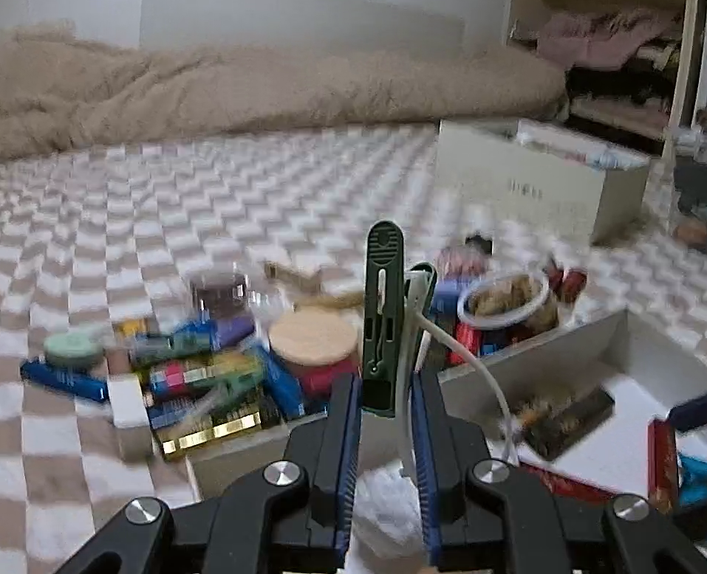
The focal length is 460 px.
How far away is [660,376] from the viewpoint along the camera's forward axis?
0.916 feet

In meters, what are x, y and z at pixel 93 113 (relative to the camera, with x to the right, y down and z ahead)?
(-0.596, -0.384, 0.852)

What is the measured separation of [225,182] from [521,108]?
104.8cm

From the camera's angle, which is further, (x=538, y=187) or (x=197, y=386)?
(x=538, y=187)

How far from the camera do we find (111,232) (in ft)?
1.689

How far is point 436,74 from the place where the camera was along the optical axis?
119.7 centimetres

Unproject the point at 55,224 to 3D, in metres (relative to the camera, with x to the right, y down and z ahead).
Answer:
(-0.400, -0.078, 0.507)

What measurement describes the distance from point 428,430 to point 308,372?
0.225 meters

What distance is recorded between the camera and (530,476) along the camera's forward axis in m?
0.075

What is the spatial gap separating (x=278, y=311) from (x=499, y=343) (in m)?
0.188

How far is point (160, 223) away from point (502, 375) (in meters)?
0.471

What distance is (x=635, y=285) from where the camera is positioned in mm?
475

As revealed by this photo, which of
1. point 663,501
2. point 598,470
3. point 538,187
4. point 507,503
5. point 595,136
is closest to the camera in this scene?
point 507,503

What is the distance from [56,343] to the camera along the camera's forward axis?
28.6 cm

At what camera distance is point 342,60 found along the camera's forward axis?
113.1cm

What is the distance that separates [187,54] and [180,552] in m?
1.231

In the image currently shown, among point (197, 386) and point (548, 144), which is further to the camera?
point (548, 144)

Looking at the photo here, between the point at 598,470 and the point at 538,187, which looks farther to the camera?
the point at 538,187

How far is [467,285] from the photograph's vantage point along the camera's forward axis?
42.2 centimetres

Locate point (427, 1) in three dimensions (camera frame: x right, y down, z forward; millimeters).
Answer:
(256, -1039, 1401)

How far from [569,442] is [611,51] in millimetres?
1511

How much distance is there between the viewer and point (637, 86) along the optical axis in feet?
4.239

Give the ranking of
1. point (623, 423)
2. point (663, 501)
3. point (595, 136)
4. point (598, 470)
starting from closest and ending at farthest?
point (663, 501) → point (598, 470) → point (623, 423) → point (595, 136)
